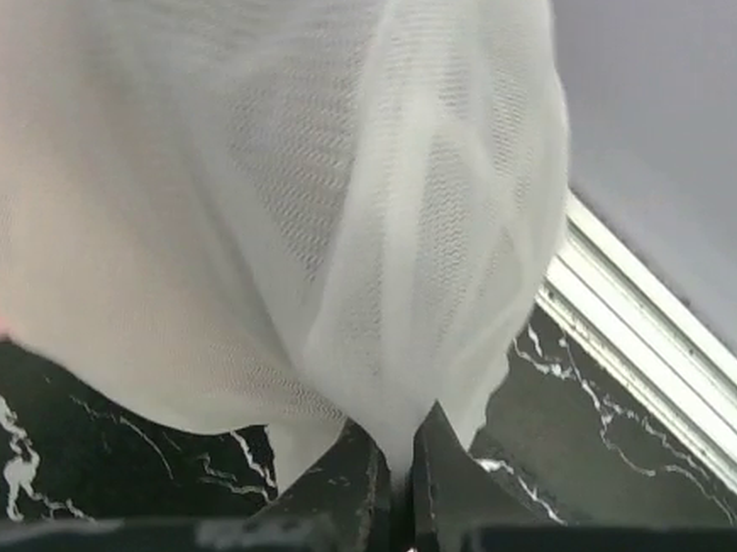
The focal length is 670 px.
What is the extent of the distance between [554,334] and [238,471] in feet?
0.413

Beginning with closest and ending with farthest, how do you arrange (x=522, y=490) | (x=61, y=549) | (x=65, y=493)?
(x=61, y=549)
(x=65, y=493)
(x=522, y=490)

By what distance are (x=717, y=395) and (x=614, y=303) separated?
0.060 metres

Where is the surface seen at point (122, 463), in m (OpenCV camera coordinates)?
(-0.082, 0.063, 0.222)

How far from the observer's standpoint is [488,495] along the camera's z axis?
0.088 m

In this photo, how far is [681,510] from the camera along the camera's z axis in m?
0.250

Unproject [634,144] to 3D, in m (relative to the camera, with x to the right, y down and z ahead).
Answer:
(0.102, -0.050, 0.251)

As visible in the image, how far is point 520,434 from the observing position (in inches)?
9.54

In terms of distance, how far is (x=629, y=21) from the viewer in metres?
0.240

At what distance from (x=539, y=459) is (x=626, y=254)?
0.089m

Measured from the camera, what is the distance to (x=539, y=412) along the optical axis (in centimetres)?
24.4

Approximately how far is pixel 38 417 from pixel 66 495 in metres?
0.027

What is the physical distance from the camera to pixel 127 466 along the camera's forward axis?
8.75 inches

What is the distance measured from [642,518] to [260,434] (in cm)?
15.1

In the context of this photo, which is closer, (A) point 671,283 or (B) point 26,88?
(B) point 26,88

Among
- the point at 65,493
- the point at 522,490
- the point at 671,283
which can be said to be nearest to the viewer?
the point at 65,493

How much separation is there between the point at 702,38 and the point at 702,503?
6.96 inches

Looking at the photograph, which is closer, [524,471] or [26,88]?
[26,88]

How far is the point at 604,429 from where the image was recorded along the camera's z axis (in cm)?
24.7

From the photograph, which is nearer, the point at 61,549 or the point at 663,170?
the point at 61,549

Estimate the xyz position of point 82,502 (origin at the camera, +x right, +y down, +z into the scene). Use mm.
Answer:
(-94, 75, 219)

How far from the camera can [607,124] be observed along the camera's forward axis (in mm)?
252

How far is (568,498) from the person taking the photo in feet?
0.796
